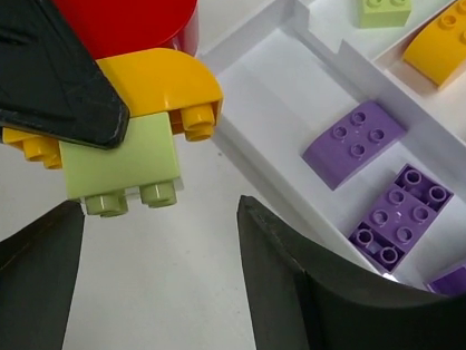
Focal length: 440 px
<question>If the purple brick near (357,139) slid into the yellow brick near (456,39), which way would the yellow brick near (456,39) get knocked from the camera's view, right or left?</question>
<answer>right</answer>
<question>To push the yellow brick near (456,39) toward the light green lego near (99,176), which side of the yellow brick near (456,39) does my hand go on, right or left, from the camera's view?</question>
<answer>right</answer>
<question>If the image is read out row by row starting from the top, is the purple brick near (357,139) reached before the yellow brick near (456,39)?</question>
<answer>no</answer>
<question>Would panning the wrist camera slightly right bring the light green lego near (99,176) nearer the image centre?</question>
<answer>no</answer>
